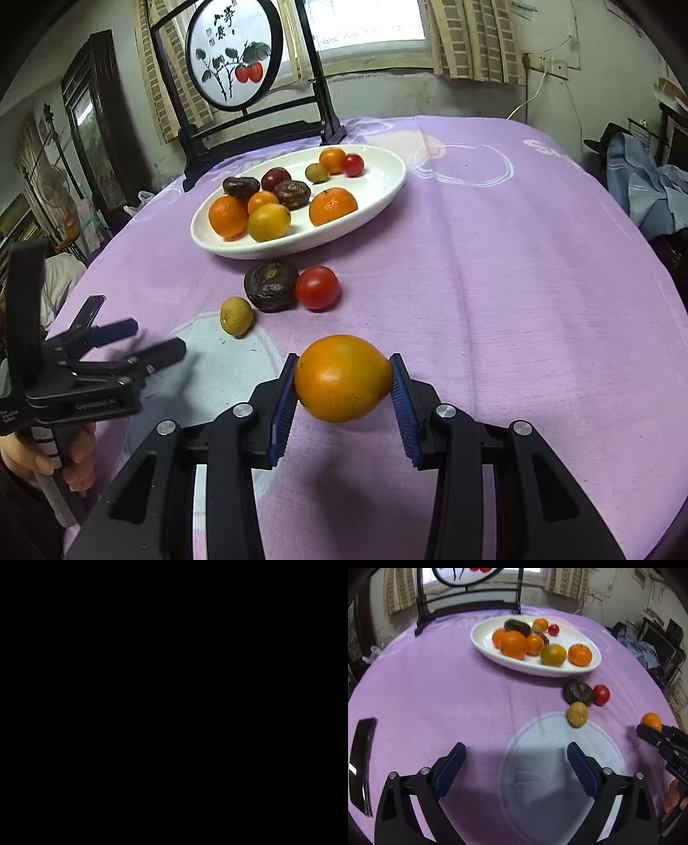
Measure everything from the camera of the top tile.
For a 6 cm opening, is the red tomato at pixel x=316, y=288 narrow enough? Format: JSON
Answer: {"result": true}
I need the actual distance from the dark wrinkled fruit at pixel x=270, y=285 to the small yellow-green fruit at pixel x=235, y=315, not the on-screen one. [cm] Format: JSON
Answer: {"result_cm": 3.3}
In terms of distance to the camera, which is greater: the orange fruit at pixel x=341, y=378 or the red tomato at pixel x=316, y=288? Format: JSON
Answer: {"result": "red tomato"}
